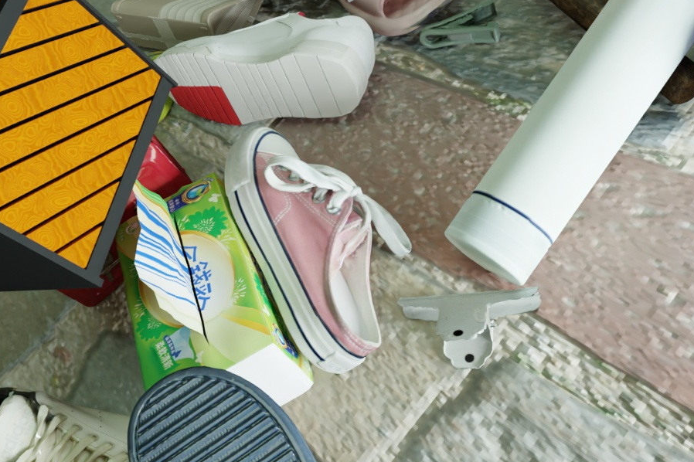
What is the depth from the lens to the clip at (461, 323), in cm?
49.1
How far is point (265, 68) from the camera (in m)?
0.672
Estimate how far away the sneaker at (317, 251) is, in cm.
55.4
